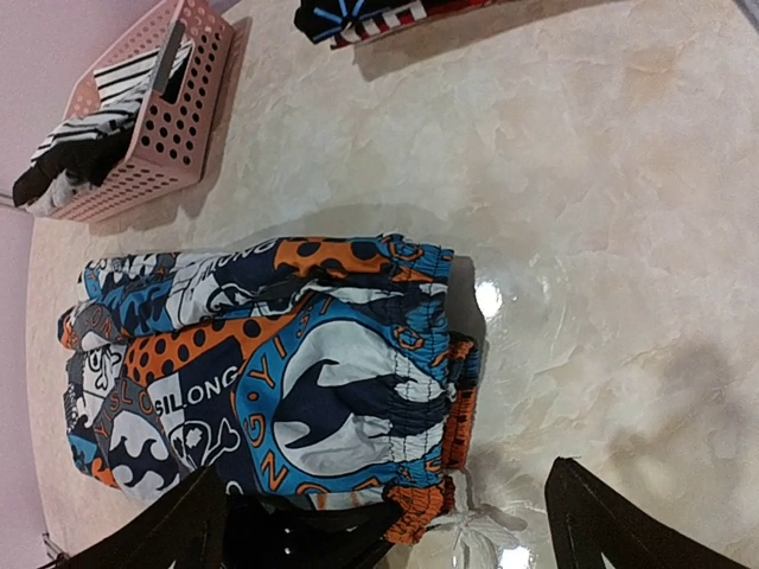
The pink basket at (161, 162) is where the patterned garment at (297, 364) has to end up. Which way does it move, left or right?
left
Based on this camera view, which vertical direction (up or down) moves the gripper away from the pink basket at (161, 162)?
down
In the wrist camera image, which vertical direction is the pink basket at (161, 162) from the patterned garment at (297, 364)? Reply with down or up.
up
